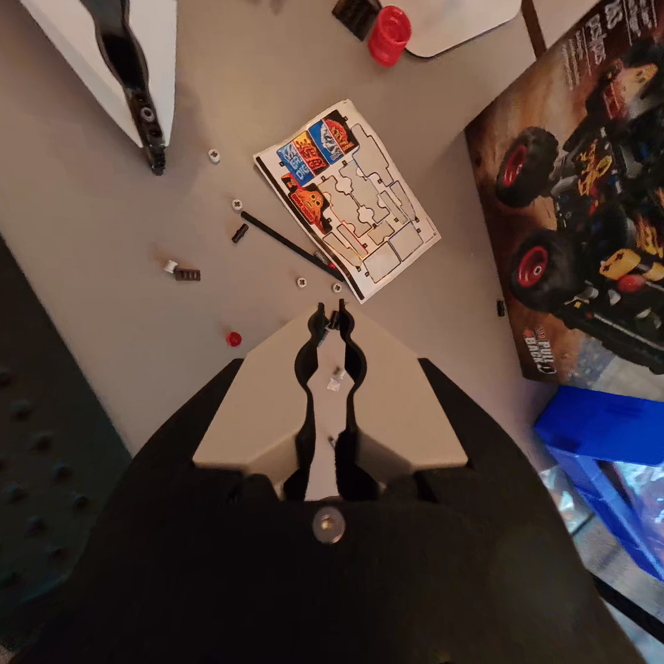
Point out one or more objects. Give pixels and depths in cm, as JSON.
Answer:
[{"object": "red wheel hub", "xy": [388, 35], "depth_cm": 23.5}]

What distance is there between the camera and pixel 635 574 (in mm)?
1462

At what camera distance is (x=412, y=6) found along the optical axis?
0.829 ft

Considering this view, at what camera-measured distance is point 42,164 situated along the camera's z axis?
181 mm

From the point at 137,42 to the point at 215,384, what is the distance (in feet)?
0.583

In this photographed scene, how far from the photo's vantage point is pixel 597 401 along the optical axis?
264mm

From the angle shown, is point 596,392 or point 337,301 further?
point 596,392

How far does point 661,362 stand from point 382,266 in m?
0.203

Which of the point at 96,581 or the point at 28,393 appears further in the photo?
the point at 28,393

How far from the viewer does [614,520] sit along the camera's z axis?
0.271 meters

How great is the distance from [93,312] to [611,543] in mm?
2212

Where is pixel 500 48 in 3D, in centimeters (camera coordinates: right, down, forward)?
(17.2, -29.0, 28.5)

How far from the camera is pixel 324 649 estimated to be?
37 millimetres

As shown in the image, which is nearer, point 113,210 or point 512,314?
point 113,210

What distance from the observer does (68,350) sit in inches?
7.23

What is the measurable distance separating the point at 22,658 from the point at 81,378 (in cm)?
18.9

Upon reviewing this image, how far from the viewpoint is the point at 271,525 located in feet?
0.161

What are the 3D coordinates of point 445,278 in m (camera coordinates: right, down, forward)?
(0.110, -0.052, 0.268)
